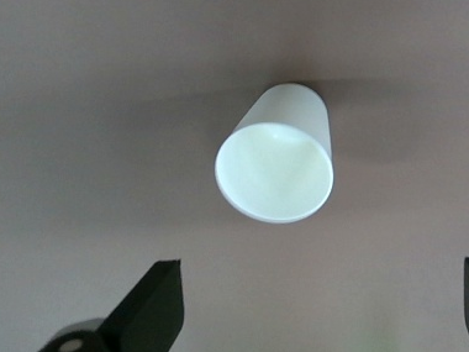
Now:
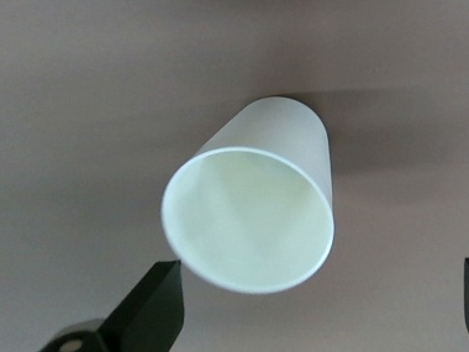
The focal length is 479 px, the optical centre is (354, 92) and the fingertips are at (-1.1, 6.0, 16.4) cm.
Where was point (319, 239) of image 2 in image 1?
[322, 186]
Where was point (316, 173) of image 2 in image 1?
[321, 141]
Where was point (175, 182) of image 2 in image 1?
[225, 150]
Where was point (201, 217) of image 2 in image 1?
[239, 173]
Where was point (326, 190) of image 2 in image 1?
[328, 152]
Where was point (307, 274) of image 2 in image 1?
[313, 210]
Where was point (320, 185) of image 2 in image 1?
[324, 149]
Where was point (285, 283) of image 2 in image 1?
[297, 215]
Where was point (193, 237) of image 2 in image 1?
[234, 187]
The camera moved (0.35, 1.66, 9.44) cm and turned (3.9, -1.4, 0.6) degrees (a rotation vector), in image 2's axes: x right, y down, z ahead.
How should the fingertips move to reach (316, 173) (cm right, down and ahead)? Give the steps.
In image 1: (321, 141)
Lens distortion: small
Without the rotation = (321, 141) rotated by (-3.9, 1.4, -0.6) degrees = (333, 174)
Parallax in x = 333 - 316 = 17 px
Pixels from centre = 333 - 354 = -21 px
Depth = (focal length * move right - pixels from centre * move ahead) / parallax = (479 * 0.35 - (-21) * 9.44) / 17 = (167.65 - (-198.24)) / 17 = 365.89 / 17 = 21.5 cm
Right of the camera = (x - centre x) * depth / focal length = (316 - 354) * 21.5 / 479 = -1.7 cm
Down from the camera = (y - centre y) * depth / focal length = (173 - 92) * 21.5 / 479 = 3.6 cm
From the fingertips = (right, down, depth) - fingertips = (-1.7, 3.6, 21.5) - (-1.1, 6.0, 16.4) = (-0.6, -2.4, 5.1) cm
Between the fingers? no
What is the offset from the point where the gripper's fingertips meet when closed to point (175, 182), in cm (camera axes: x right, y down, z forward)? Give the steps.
In image 1: (225, 150)
Lens distortion: small
Without the rotation = (225, 150) rotated by (-3.9, 1.4, -0.6) degrees = (237, 184)
Parallax in x = 237 - 175 = 62 px
Pixels from centre = 237 - 354 = -117 px
Depth = (focal length * move right - pixels from centre * move ahead) / parallax = (479 * 0.35 - (-117) * 9.44) / 62 = (167.65 - (-1104.48)) / 62 = 1272.13 / 62 = 20.5 cm
Right of the camera = (x - centre x) * depth / focal length = (175 - 354) * 20.5 / 479 = -7.7 cm
Down from the camera = (y - centre y) * depth / focal length = (182 - 92) * 20.5 / 479 = 3.9 cm
From the fingertips = (right, down, depth) - fingertips = (-7.7, 3.9, 20.5) - (-1.1, 6.0, 16.4) = (-6.6, -2.1, 4.1) cm
Between the fingers? no
